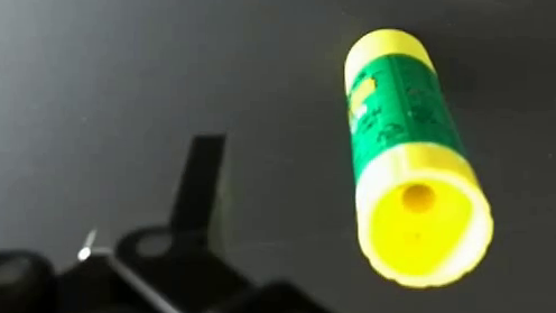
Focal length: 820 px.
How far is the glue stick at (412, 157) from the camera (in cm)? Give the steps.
Real size ≈ 3.0 cm
Endpoints: (354, 162), (463, 153)
Size in pixels = √((463 - 354)² + (162 - 153)²) = 109 px
Depth = focal length × real size / size in pixels = 820 × 3.0 / 109 = 22.6 cm
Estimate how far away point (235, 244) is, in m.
0.326
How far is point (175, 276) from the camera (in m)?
0.108
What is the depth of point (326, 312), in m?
0.095
